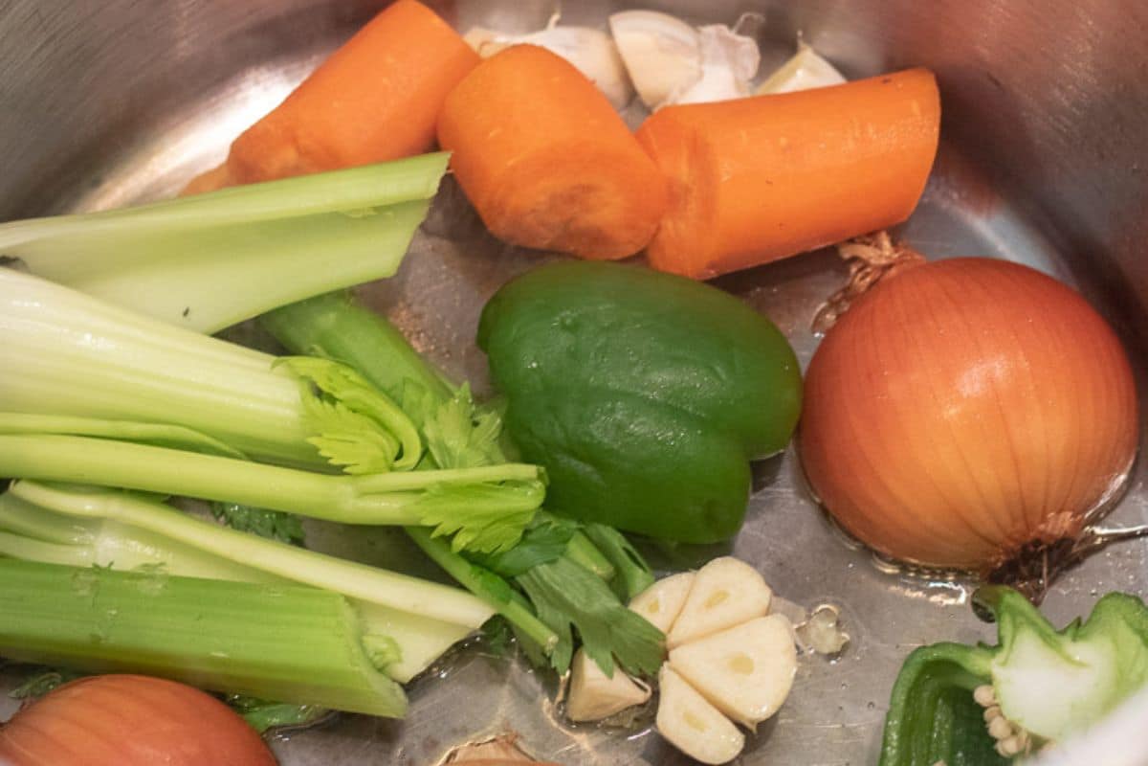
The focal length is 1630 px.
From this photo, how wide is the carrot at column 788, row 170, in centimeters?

It's about 4.0 centimeters across.

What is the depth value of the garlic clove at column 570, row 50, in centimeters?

45.4 centimeters or so.

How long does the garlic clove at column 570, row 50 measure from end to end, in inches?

I'd put the garlic clove at column 570, row 50 at 1.8 inches.

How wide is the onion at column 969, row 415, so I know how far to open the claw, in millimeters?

Around 79 millimeters, I'd say.

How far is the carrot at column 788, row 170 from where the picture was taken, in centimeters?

It's roughly 40.9 centimeters from the lens.

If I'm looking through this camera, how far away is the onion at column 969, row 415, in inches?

Estimated at 14.8 inches.

